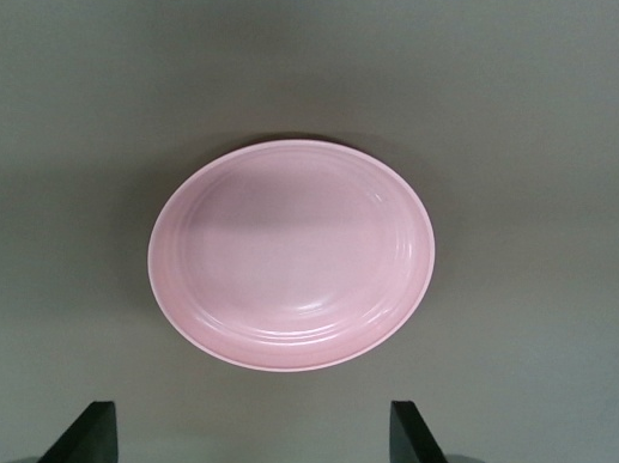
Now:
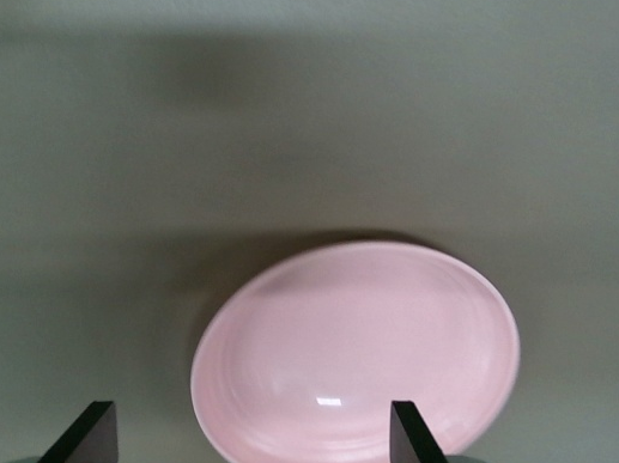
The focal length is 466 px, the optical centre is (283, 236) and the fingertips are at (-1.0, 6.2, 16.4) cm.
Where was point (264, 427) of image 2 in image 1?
[222, 317]
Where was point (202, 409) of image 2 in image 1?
[164, 298]
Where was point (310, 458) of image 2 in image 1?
[267, 344]
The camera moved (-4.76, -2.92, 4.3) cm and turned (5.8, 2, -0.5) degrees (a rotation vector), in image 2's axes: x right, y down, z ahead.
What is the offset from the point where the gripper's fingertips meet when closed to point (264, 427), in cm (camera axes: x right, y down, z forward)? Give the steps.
Same point in image 1: (222, 317)
Lens distortion: small
Corrected for the turn = (222, 317) rotated by (-5.8, -2, 0.5) degrees = (203, 367)
Shift in x = 203 - 264 = -61 px
Pixels from centre = 203 - 283 = -80 px
Depth = (focal length · move right - pixels from centre · move ahead) / shift = (466 · (-4.76) - (-80) · 4.3) / (-61) = (-2218.16 - (-344)) / (-61) = -1874.16 / (-61) = 30.7 cm
Right of the camera ≈ -1.3 cm
Down from the camera ≈ 12.8 cm
Offset = (right, down, depth) - fingertips = (-1.3, 12.8, 30.7) - (-1.0, 6.2, 16.4) = (-0.3, 6.6, 14.3) cm
Between the fingers? no
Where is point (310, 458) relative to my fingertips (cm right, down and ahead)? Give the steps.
Same point in image 1: (267, 344)
Lens distortion: small
Corrected for the turn = (267, 344) rotated by (-5.8, -2, 0.5) degrees = (249, 395)
Shift in y = 395 - 458 = -63 px
Pixels from centre = 395 - 236 = 159 px
Depth = (focal length · move down - pixels from centre · move ahead) / shift = (466 · (-2.92) - 159 · 4.3) / (-63) = (-1360.72 - 683.7) / (-63) = -2044.42 / (-63) = 32.5 cm
Right of the camera ≈ 1.9 cm
Down from the camera ≈ 15.6 cm
Offset = (right, down, depth) - fingertips = (1.9, 15.6, 32.5) - (-1.0, 6.2, 16.4) = (2.9, 9.4, 16.1) cm
Between the fingers? no
